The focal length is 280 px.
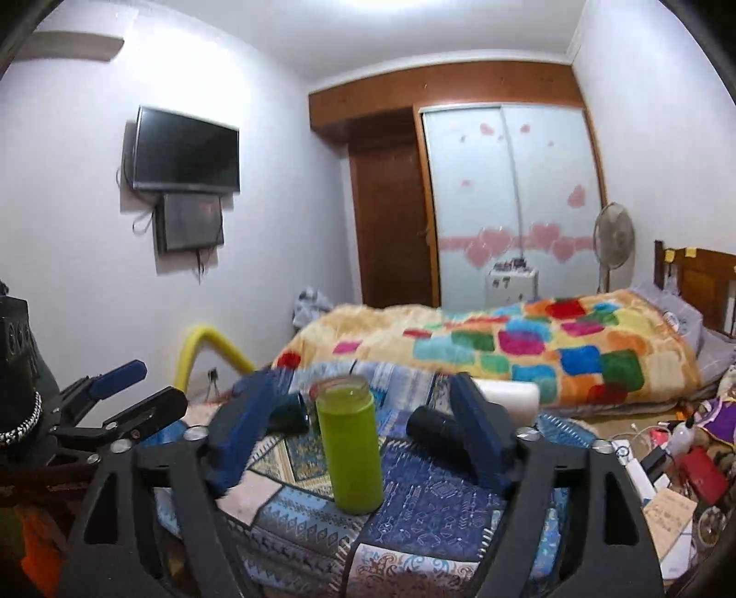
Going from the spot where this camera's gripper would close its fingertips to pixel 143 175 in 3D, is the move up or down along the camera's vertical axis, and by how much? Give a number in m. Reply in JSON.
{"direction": "up", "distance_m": 0.619}

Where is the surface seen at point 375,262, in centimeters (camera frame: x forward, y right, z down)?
(310.3, 16.9, -47.1)

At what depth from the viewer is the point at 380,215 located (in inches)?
116.32

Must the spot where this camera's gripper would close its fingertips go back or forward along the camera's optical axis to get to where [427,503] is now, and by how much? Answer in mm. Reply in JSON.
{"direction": "forward", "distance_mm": 159}

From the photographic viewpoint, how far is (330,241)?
2739 millimetres

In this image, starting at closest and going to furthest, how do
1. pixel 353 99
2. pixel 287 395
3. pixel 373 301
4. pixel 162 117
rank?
pixel 287 395 → pixel 162 117 → pixel 353 99 → pixel 373 301

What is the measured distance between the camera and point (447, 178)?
2.052m

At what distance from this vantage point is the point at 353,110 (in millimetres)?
2141

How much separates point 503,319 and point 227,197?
160.5cm

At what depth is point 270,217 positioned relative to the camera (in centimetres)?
190.0

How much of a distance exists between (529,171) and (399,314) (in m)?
1.684

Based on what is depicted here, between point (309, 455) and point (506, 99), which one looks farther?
point (506, 99)

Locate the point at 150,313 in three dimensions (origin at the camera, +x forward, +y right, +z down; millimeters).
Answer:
(1068, -979, 38)

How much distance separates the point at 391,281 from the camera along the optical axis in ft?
10.071

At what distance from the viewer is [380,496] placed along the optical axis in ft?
0.956

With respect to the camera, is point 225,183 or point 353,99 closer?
point 225,183

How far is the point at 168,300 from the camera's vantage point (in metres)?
1.167

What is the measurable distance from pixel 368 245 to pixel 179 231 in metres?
2.191

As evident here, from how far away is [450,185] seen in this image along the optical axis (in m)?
2.063

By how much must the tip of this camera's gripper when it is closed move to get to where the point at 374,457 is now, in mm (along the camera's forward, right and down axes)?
(151, 15, 130)

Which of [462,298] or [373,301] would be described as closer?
[462,298]

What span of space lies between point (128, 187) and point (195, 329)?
0.805 meters

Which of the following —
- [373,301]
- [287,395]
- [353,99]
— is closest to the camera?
[287,395]

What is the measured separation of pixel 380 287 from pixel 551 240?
1.859 meters

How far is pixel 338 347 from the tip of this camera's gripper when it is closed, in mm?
792

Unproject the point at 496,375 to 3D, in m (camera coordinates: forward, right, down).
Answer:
(0.687, 0.368, 0.187)

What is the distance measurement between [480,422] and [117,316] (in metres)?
1.369
